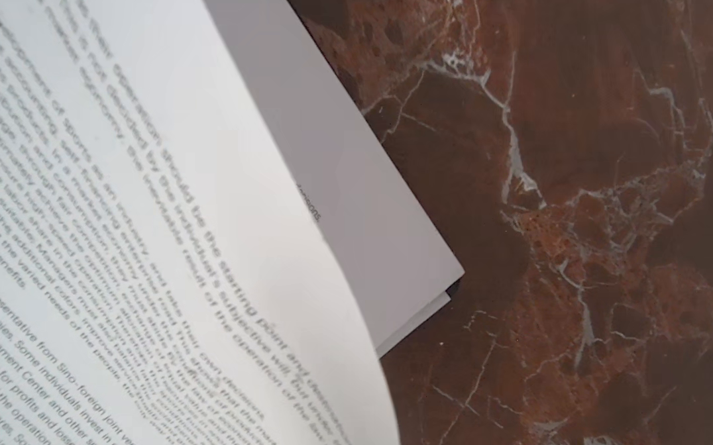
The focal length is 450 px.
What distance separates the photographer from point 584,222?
210 millimetres

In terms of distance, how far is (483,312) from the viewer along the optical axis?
0.200 metres

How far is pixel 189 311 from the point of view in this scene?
13.6 centimetres

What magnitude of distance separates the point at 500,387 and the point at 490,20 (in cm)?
15.4

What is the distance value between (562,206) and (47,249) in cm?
20.2

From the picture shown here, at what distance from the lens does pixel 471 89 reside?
19.6 centimetres

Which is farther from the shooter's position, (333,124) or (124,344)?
(333,124)

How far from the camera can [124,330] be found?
14.7cm

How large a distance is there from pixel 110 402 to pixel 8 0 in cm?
11.1

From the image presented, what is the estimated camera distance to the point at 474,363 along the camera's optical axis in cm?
20.0

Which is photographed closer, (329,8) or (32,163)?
(32,163)

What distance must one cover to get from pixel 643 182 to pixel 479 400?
0.130 m

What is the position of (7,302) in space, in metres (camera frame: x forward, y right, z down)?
(0.150, -0.110, 0.025)

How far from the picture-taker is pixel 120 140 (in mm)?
132

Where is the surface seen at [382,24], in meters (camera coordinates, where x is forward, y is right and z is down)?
(0.187, 0.011, -0.072)

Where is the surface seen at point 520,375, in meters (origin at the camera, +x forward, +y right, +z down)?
(0.205, 0.080, 0.070)

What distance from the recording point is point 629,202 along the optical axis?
0.707 feet

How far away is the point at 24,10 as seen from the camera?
12.8 centimetres

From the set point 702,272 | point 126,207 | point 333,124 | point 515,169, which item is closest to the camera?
point 126,207

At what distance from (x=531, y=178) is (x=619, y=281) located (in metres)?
0.071

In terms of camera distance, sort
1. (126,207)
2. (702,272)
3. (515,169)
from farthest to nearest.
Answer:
(702,272) > (515,169) > (126,207)

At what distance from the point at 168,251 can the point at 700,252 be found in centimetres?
25.6

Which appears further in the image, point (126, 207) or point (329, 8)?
point (329, 8)
